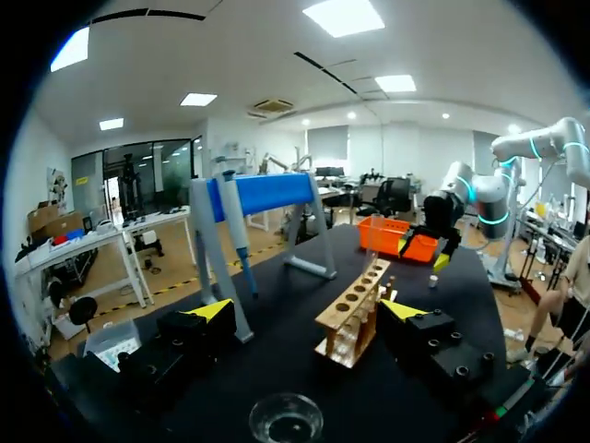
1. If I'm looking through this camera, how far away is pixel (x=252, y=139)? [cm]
486.6cm
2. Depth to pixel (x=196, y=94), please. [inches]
94.9in
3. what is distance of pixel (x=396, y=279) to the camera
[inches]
19.1in
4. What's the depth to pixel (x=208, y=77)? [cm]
197.1cm
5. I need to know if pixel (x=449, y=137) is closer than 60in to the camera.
no
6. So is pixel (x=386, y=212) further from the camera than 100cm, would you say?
yes
